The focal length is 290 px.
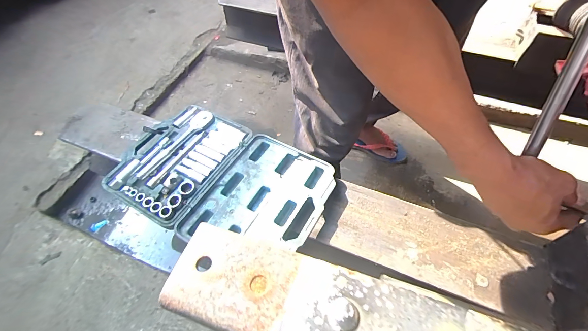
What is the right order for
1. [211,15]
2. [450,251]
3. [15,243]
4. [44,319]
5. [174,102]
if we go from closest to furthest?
[450,251] < [44,319] < [15,243] < [174,102] < [211,15]

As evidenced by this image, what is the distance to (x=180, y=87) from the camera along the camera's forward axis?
1230mm

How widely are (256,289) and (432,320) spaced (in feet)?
0.302

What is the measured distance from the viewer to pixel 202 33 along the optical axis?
1398 mm

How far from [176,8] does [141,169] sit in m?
1.369

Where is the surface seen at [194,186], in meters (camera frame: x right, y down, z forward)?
(-0.173, 0.036, 0.499)

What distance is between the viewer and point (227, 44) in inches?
53.53

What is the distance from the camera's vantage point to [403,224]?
0.482m

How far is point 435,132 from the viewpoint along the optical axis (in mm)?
298

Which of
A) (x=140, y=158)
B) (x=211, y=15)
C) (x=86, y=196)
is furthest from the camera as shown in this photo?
(x=211, y=15)

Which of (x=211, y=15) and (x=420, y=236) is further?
(x=211, y=15)

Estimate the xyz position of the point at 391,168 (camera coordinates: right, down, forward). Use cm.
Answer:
(34.6, 1.0, 100.9)

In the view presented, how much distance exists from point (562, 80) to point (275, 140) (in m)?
0.415

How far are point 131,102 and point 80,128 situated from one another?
1.846 feet

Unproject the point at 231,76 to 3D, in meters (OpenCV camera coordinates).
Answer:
(-0.282, -0.398, 1.283)

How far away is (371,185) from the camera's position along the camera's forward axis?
979mm

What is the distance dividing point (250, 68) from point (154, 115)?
0.467m

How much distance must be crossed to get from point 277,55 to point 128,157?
0.897 m

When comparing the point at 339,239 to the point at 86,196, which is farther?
the point at 86,196

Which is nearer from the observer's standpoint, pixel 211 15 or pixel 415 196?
pixel 415 196

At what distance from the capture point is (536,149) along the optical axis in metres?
0.324

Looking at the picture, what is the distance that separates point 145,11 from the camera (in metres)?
1.546

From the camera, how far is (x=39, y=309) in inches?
27.95
